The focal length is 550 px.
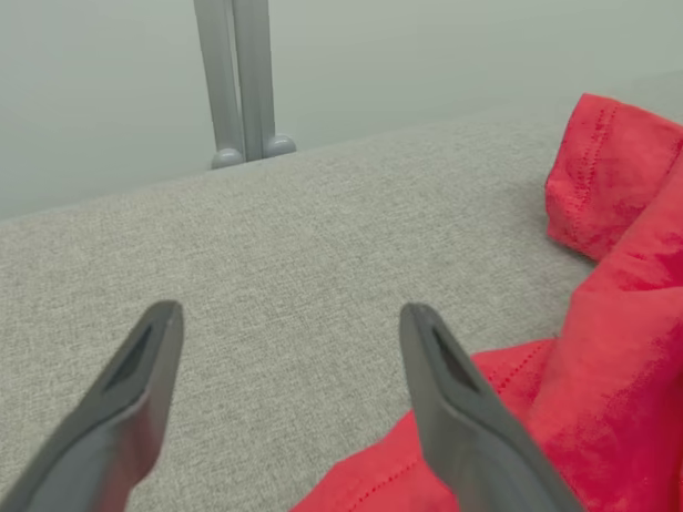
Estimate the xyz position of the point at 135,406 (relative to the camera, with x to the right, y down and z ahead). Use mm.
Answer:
(-30, 22, 76)

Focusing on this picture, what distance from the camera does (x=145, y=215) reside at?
12.00 inches

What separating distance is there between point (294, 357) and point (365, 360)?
0.090 feet

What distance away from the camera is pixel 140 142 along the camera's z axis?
59.0cm

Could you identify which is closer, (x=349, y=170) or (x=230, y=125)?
(x=349, y=170)

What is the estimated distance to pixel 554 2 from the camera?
751 mm

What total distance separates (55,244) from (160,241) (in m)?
0.059

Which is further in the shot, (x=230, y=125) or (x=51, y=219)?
(x=230, y=125)

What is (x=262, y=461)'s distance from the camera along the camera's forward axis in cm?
17.5

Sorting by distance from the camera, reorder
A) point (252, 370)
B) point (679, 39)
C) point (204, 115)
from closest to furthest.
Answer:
1. point (252, 370)
2. point (204, 115)
3. point (679, 39)

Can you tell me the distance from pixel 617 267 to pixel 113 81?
0.511 metres

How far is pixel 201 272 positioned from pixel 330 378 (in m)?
0.089

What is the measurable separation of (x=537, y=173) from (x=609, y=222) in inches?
3.43

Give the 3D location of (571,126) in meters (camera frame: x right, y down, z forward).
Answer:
(0.107, -0.060, 0.273)

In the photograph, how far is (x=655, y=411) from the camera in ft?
0.516

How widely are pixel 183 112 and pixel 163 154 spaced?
0.053 meters

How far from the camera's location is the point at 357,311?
0.231 meters

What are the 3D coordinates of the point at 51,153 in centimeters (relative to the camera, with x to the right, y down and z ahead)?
(-30.6, -11.0, 54.8)

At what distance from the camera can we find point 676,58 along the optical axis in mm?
928

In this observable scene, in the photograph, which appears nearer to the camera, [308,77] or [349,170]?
[349,170]

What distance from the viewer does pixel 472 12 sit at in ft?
2.290

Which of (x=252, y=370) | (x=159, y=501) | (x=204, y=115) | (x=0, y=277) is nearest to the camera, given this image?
(x=159, y=501)

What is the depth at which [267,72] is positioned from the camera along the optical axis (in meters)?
0.620
